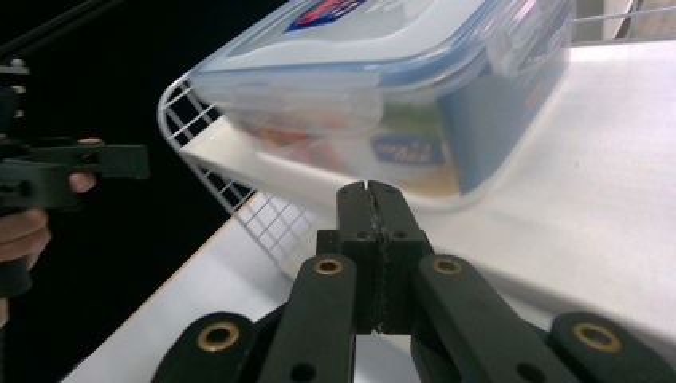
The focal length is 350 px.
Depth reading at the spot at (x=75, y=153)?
25.0 cm
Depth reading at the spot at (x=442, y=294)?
6.2 cm
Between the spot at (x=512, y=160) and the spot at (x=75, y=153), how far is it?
28.4 cm
